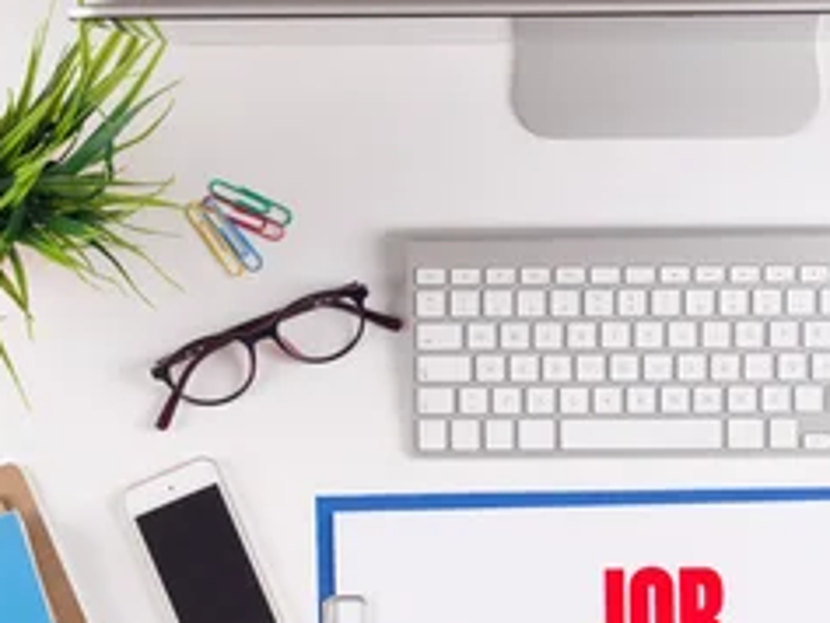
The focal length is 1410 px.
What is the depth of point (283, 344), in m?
1.00
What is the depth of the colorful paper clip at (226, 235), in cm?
98.8
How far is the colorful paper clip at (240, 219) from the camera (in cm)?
98.6
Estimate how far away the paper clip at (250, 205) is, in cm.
98.8
